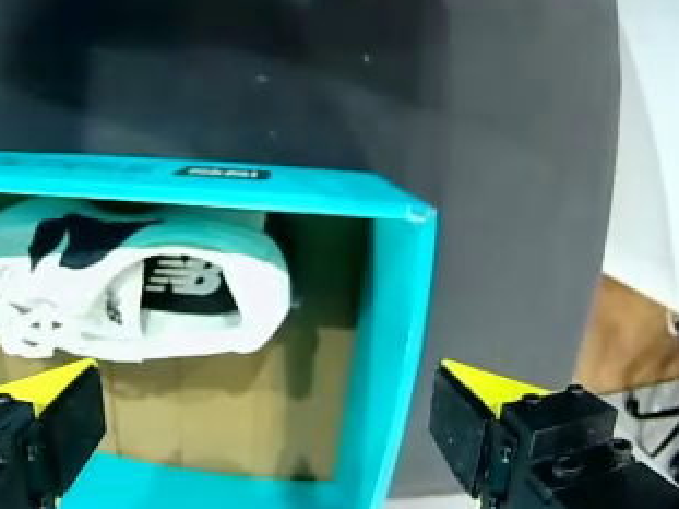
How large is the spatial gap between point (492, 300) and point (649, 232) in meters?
0.748

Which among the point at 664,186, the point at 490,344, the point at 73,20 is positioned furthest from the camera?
the point at 664,186

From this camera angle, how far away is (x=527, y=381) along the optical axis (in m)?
0.427

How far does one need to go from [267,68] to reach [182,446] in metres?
0.345

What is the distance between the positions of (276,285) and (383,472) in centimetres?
13.5

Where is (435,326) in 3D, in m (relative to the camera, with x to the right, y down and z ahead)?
(0.084, 0.064, 0.396)

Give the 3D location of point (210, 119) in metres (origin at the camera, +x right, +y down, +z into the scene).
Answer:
(-0.096, -0.101, 0.327)

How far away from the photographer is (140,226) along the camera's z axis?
0.876 feet

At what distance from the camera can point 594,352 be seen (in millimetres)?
1306

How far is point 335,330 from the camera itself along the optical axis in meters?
0.379

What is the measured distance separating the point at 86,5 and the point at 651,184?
105.1 centimetres

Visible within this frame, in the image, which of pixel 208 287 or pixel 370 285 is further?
pixel 370 285

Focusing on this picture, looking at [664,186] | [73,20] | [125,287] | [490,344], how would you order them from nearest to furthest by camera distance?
[125,287] < [73,20] < [490,344] < [664,186]

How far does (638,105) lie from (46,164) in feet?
3.486

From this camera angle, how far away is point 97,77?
1.004 ft

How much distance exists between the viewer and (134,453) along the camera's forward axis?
0.393m

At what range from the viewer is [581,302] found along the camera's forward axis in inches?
16.20

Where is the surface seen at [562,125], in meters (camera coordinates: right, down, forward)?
(0.199, -0.105, 0.361)

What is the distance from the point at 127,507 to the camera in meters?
0.337

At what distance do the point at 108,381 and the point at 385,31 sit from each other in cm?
38.0

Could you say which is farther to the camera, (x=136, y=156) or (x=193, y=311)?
(x=136, y=156)

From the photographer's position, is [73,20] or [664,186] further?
[664,186]

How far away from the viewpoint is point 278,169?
32.1 cm
